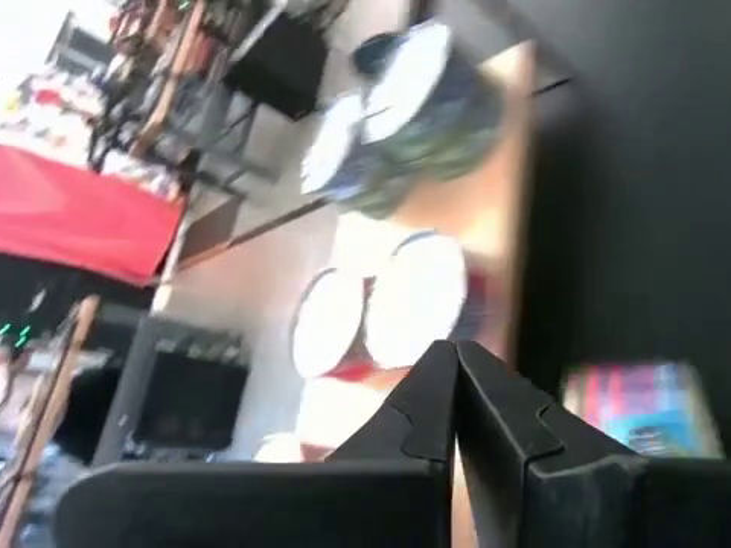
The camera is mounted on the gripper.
Of the two, point (154,93) and point (28,172), the one nearest the camera is point (154,93).
The real-world distance between point (154,93) and point (54,186) is approximately 127 centimetres.
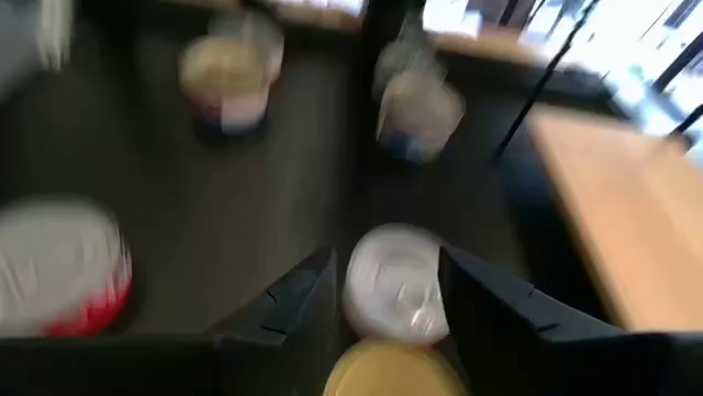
Of the two, point (223,45) and point (127,186), the one nearest the camera is point (127,186).
The real-world distance between point (127,186) and point (221,85) is approximately 12 centimetres.
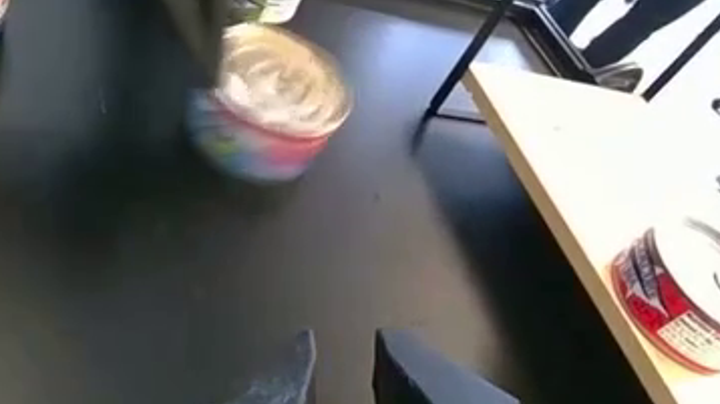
The real-world distance between point (692,294) and point (155,214) is approximately 27 centimetres.
